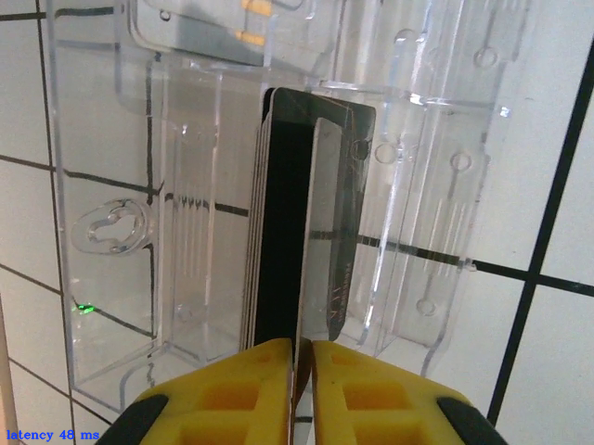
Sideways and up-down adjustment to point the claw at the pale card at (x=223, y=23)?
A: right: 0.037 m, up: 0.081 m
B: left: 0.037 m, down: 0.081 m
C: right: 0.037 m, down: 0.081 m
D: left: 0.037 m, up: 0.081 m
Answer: D
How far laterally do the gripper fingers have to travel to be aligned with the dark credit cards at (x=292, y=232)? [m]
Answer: left: 0.002 m
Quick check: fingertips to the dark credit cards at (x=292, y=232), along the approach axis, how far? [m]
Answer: 0.008 m
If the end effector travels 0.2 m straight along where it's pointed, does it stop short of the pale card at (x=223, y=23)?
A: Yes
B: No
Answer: B
